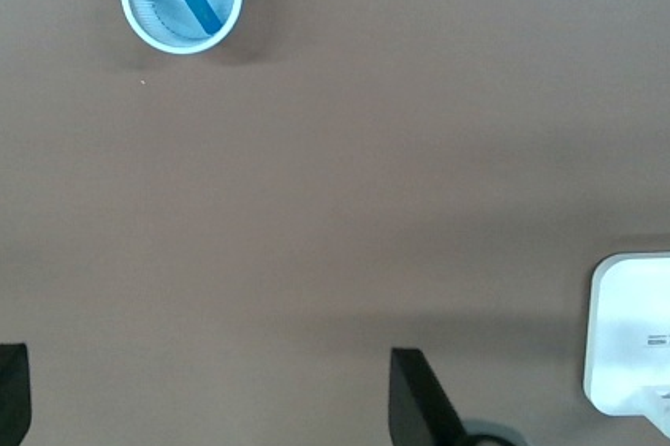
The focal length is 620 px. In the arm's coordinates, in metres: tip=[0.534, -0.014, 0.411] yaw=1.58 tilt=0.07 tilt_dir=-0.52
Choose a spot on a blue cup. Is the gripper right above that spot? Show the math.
Blue cup: pixel (144, 11)
Going straight down, the gripper lands at: (255, 124)
Error right in the picture ≈ -0.089 m
Error up in the picture ≈ 0.103 m
Picture right, in the arm's axes = (cos(yaw), sin(yaw)) = (cos(1.58), sin(1.58)) = (-0.009, 1.000)
Picture up, in the arm's axes = (-sin(yaw), cos(yaw)) = (-1.000, -0.009)
Move = error right × picture right + error up × picture up = -0.089 × (-0.009, 1.000) + 0.103 × (-1.000, -0.009) = (-0.102, -0.090) m
Goal = tip + move = (0.534, -0.014) + (-0.102, -0.090) = (0.432, -0.104) m
Distance to move = √((-0.102)² + (-0.090)²) = 0.136 m
Lined up (within 0.02 m)? 0.136 ≥ 0.02, so no
